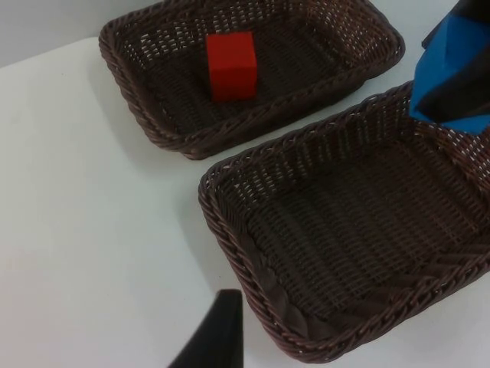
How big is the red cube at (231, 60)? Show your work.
Physical size ≈ 6.8 cm
Edges: (229, 34), (236, 100)
Size in pixels = √((236 − 229)² + (100 − 34)²) = 66 px
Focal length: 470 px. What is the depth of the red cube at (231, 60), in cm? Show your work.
Distance = focal length × physical size / size in pixels = 470 × 6.8 / 66 = 48.4 cm
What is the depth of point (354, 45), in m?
0.550
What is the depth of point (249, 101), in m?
0.526
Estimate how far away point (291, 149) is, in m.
0.446
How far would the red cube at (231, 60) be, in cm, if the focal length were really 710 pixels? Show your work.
Distance = focal length × physical size / size in pixels = 710 × 6.8 / 66 = 73.2 cm
